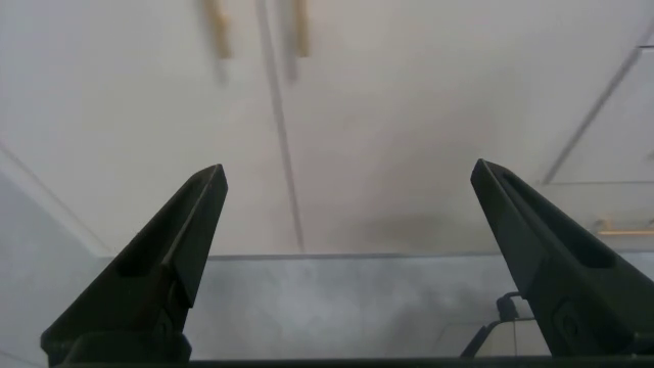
Q: Which is the far one, the grey cabinet doors at (307, 123) or the surface at (49, 314)?
A: The surface at (49, 314)
Q: The surface at (468, 248) further away than the surface at (447, 122)? (Y/N)
A: Y
Q: Calculate the distance from the grey cabinet doors at (307, 123) to the surface at (468, 248).
A: Around 0.472 m
Q: In this picture, how far from the camera is the surface at (492, 274)?
A: Around 0.794 m
Q: the surface at (63, 267) further from lens than the surface at (209, 294)
(Y/N)
A: N
Q: Depth of the surface at (27, 242) from the viewer?
A: Around 0.551 m
